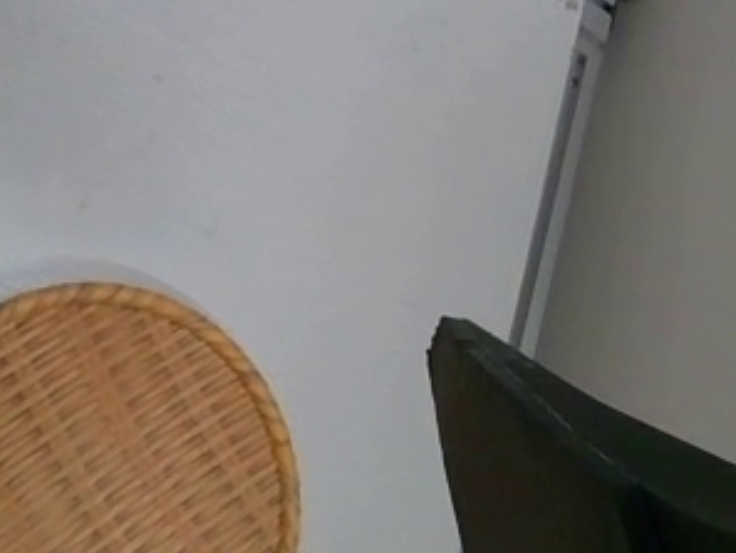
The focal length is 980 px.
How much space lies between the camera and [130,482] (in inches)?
15.38

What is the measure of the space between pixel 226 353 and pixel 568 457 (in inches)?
12.79

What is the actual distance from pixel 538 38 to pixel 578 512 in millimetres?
523

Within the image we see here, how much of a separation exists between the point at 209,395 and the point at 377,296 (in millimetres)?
114

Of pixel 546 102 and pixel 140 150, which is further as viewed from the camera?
pixel 546 102

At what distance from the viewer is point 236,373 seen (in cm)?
41.4

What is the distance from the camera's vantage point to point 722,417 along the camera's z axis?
48.2cm

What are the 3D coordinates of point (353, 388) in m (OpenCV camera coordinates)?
(-0.008, 0.052, 0.473)

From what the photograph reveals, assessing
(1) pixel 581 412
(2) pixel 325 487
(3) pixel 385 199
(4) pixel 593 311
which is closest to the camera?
(1) pixel 581 412

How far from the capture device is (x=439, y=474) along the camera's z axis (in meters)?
0.50

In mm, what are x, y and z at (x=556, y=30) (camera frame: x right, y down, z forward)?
(110, -146, 594)

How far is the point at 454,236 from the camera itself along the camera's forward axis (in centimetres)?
52.5

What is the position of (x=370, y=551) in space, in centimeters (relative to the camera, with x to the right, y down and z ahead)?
(0.0, 12.7, 46.6)

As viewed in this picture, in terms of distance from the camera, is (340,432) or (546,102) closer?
(340,432)

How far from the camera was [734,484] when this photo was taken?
9.0cm

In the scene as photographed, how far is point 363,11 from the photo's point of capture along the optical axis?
510 mm

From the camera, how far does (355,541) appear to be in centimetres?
46.2

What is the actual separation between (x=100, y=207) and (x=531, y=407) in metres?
0.33

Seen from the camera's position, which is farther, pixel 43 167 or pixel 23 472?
pixel 43 167

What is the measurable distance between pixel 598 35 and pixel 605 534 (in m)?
0.58

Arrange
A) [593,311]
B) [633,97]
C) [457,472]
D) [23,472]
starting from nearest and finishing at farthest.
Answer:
1. [457,472]
2. [23,472]
3. [593,311]
4. [633,97]

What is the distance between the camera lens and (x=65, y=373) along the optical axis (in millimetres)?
376

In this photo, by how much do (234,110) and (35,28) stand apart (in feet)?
0.33
